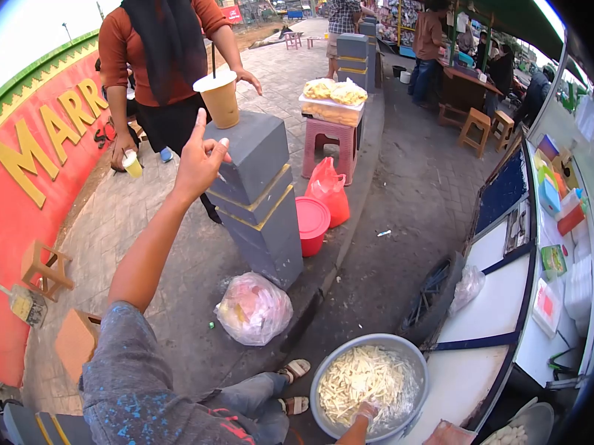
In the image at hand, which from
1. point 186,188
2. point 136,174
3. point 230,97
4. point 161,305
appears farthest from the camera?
point 161,305

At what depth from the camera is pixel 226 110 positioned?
41.4cm

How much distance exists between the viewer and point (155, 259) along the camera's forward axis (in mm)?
296

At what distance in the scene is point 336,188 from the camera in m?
1.08

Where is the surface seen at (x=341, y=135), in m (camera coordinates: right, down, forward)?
(0.266, -0.505, 1.250)

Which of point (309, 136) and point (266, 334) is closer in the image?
point (266, 334)

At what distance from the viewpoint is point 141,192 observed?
1658 millimetres

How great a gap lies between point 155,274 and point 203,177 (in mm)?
177

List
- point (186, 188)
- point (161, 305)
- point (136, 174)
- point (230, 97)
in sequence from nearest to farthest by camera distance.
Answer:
point (186, 188) → point (230, 97) → point (136, 174) → point (161, 305)

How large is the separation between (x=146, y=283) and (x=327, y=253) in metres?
1.05

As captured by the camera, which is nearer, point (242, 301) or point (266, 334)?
point (266, 334)

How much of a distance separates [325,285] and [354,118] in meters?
0.95

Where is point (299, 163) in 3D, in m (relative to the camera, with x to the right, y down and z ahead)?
(0.020, -0.459, 1.733)

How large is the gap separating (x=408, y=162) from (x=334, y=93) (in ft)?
4.33

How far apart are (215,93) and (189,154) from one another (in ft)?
0.58

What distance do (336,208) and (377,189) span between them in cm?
87.2

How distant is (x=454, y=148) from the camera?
2081 millimetres

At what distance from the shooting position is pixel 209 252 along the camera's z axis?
1302mm

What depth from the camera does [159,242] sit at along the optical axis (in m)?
0.29

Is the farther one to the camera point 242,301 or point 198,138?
point 242,301

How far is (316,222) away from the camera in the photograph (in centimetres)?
108.7

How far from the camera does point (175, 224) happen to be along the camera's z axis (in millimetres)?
311

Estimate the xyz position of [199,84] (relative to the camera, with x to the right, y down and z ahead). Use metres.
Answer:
(-0.188, -0.277, 0.363)
